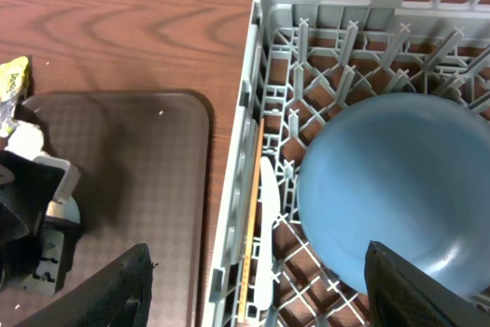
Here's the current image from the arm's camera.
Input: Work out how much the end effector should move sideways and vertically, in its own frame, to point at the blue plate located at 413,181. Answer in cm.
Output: 12.0 cm right and 4.5 cm down
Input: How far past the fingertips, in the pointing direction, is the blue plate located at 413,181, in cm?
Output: 13.7 cm
